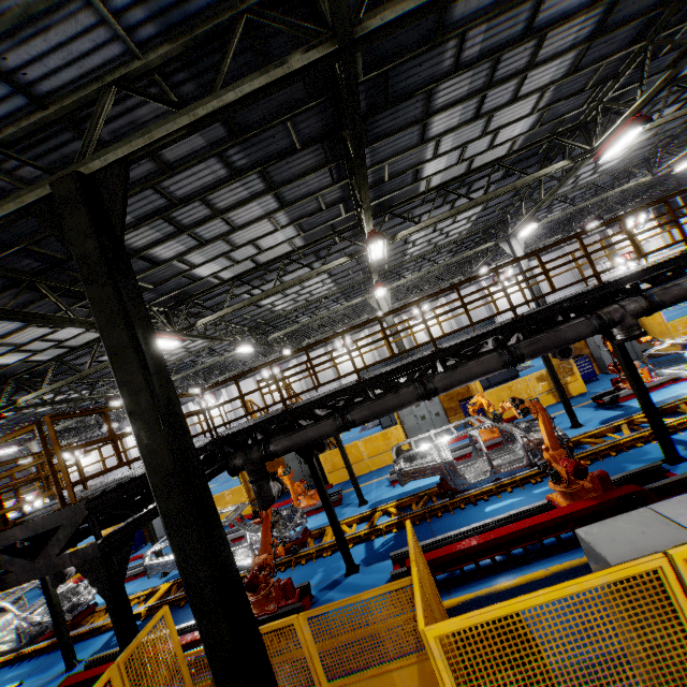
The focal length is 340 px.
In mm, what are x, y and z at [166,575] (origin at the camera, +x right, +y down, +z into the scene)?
(-6623, 8716, 12883)

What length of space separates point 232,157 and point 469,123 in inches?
234

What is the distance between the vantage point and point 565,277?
32.2m

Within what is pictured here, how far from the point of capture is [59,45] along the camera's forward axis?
3.95 m

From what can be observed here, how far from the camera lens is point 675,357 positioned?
10.2m

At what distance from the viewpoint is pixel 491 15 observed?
5742mm

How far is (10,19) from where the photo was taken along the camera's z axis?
3.53 m

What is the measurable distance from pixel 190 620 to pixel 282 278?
11432 mm

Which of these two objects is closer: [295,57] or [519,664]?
[519,664]

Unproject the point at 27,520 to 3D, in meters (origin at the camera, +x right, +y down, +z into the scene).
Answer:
(-5.33, 2.98, 5.79)

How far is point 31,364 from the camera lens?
502 inches

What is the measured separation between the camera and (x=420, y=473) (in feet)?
30.4

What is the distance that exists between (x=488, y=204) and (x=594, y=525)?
15084 mm

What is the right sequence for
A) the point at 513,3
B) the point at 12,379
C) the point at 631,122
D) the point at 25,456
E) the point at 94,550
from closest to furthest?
1. the point at 94,550
2. the point at 513,3
3. the point at 25,456
4. the point at 631,122
5. the point at 12,379

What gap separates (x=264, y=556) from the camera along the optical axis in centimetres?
795

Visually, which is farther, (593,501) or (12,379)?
(12,379)

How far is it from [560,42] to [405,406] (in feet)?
27.3

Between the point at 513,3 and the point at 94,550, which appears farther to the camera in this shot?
the point at 513,3

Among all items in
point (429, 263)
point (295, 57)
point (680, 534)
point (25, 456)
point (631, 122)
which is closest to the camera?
point (680, 534)

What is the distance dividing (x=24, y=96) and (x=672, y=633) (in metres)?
8.60

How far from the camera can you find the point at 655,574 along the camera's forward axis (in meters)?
2.68

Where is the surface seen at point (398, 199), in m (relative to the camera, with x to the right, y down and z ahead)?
(1.82, -4.75, 11.31)

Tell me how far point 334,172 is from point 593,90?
25.2 ft
